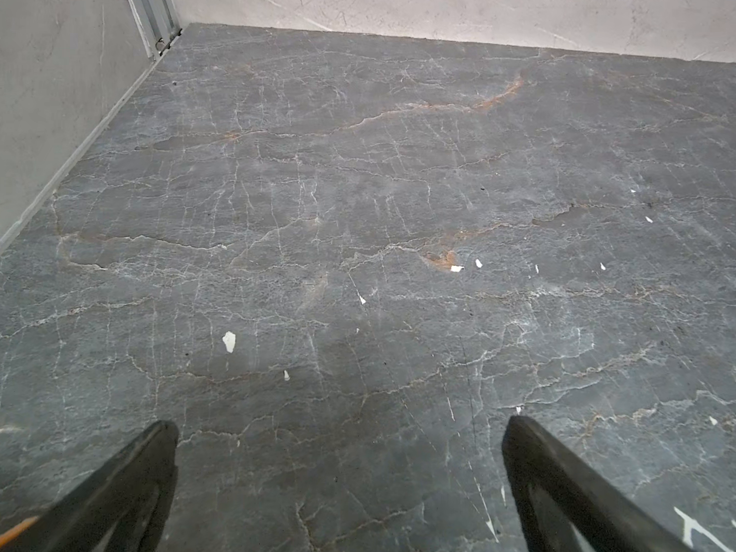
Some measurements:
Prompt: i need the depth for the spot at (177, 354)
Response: 0.158 m

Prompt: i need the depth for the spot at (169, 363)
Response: 0.156 m

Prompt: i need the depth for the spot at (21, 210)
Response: 0.245 m

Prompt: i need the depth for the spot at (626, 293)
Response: 0.198 m

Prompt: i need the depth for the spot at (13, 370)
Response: 0.147 m

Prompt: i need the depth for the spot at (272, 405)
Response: 0.151 m

